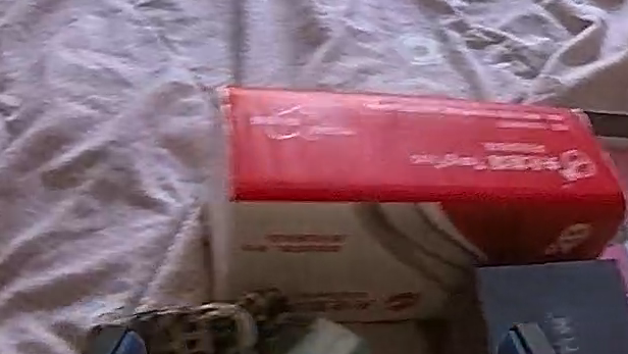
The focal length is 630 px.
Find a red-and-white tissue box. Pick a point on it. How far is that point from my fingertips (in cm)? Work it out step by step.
Where the fingertips would meet: pixel (325, 333), depth: about 13.1 cm
Red-and-white tissue box: pixel (363, 205), depth: about 23.0 cm
Forward = object depth - fingertip depth = 23.0 - 13.1 = 9.9 cm
Right of the fingertips: about 1.4 cm
Down from the fingertips: about -2.2 cm
Distance = sqrt(forward^2 + right^2 + down^2) = sqrt(9.9^2 + 1.4^2 + (-2.2)^2) = 10.2 cm
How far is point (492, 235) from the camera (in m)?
0.250
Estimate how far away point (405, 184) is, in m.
0.238
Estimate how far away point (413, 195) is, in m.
0.236
